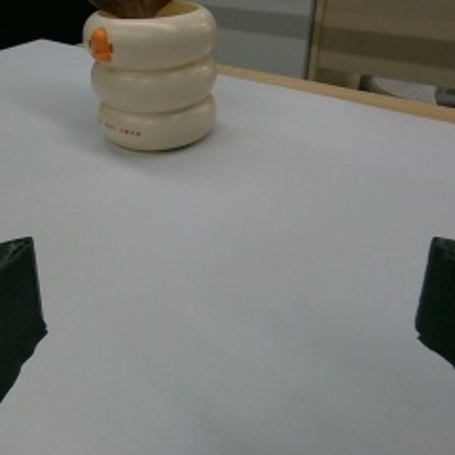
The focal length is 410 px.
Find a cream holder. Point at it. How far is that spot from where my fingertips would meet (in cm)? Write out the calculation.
Where the fingertips would meet: pixel (222, 259), depth ≈ 11.2 cm
Cream holder: pixel (154, 72), depth ≈ 29.9 cm
Ahead = object depth − fingertip depth = 29.9 − 11.2 = 18.7 cm
Right of the fingertips ≈ -3.4 cm
Down from the fingertips ≈ -12.2 cm
Distance = √(ahead² + right² + down²) = √(18.7² + (-3.4)² + (-12.2)²) = 22.6 cm
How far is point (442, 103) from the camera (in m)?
1.82
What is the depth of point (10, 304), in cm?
7.8
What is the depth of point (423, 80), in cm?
128.1
